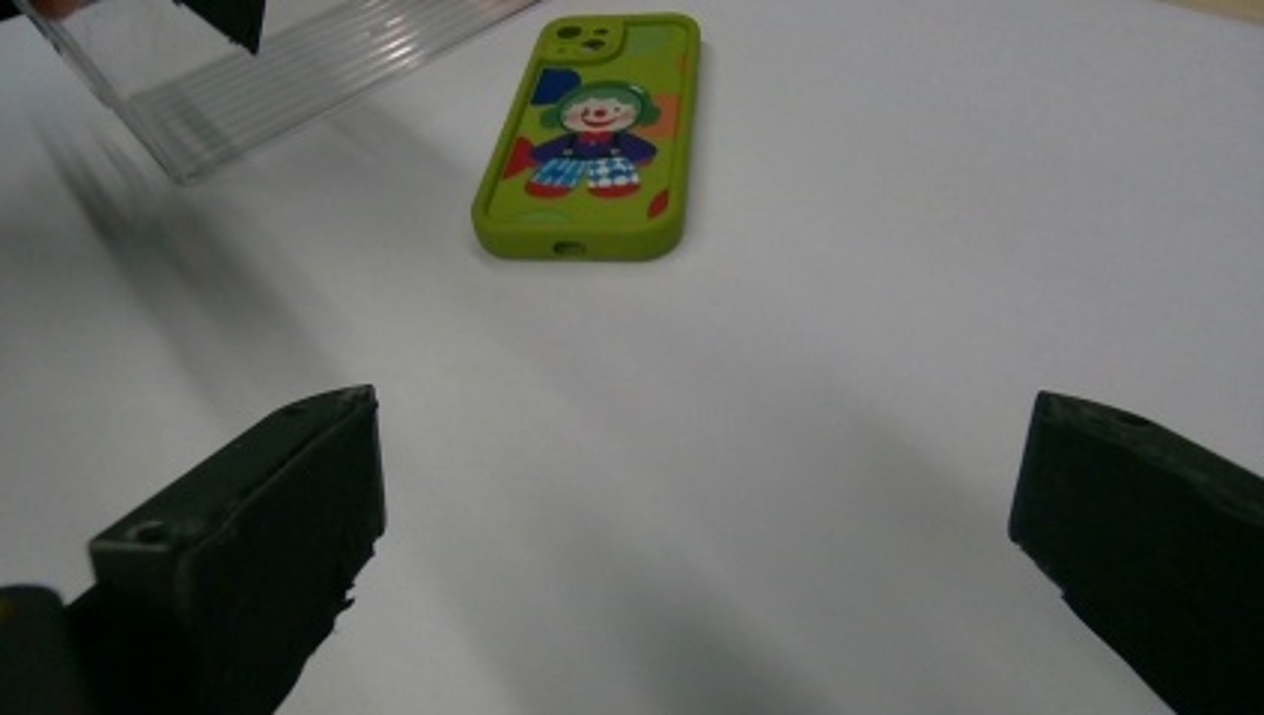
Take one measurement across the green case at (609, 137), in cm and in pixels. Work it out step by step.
True span ≈ 7.6 cm
Edge pixels: (503, 128), (690, 145)
Apparent span = sqrt((690 - 503)^2 + (145 - 128)^2) = 188 px
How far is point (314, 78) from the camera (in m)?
0.323
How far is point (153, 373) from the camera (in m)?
0.218
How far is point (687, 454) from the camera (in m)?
0.179
